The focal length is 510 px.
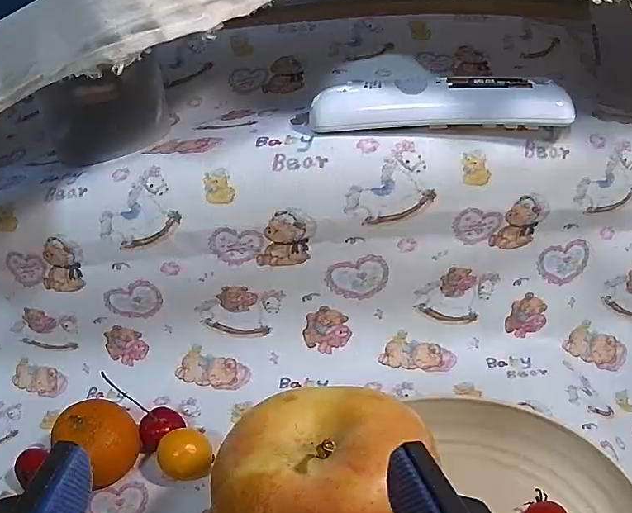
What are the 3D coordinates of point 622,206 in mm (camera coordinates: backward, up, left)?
(-264, 34, -185)

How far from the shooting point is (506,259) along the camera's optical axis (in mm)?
290

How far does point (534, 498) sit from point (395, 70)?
27.4 cm

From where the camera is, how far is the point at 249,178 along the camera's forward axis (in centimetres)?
25.6

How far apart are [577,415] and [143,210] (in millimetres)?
269

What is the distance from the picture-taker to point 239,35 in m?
0.354

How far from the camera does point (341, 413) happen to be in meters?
0.176

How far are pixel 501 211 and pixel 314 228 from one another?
0.103 meters

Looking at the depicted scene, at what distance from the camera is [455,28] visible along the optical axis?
0.345m

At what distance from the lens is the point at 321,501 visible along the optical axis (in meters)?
0.143

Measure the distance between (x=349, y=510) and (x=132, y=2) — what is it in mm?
192

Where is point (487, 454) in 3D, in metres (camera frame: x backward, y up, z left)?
(-0.229, -0.095, -0.088)

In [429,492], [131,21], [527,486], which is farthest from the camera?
[527,486]

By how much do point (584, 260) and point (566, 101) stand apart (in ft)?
0.353

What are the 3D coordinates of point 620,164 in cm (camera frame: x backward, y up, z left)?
(-25.1, 5.6, -17.6)

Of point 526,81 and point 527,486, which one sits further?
point 526,81

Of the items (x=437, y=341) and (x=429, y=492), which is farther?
(x=437, y=341)

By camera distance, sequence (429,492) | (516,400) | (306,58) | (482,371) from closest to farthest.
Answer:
1. (429,492)
2. (516,400)
3. (482,371)
4. (306,58)

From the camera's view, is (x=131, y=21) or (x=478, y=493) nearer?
(x=131, y=21)

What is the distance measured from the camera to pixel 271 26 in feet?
1.158

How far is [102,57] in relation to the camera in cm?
17.4

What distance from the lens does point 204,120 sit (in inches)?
12.86

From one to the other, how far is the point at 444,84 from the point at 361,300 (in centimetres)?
13.4
